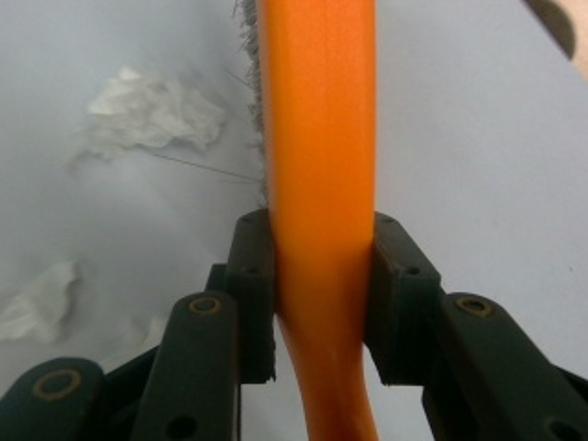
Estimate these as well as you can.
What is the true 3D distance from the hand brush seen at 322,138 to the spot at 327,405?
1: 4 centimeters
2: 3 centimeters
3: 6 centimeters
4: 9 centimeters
3

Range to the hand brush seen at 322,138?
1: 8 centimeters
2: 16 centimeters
1

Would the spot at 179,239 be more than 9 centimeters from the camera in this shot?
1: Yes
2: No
1

